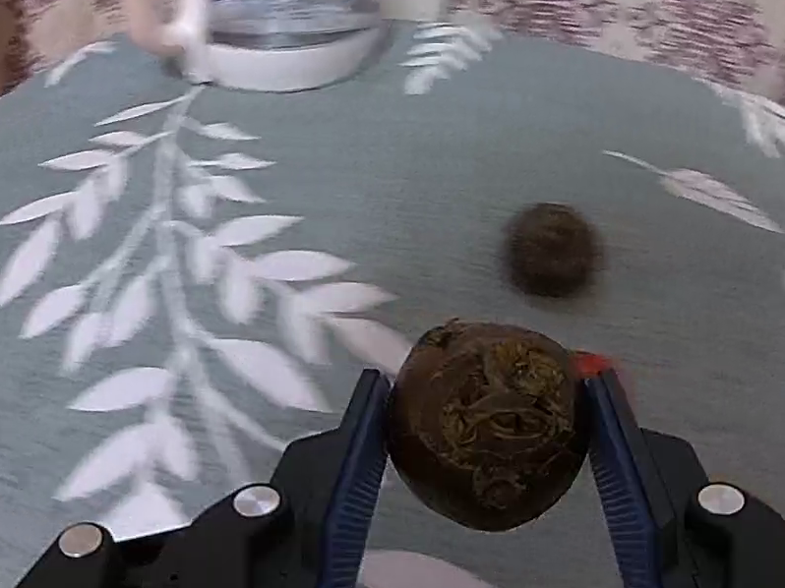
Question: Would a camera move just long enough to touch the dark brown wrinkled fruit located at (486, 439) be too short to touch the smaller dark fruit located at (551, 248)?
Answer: yes

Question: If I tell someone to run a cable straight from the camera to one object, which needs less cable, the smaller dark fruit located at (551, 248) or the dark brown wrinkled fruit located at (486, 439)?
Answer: the dark brown wrinkled fruit

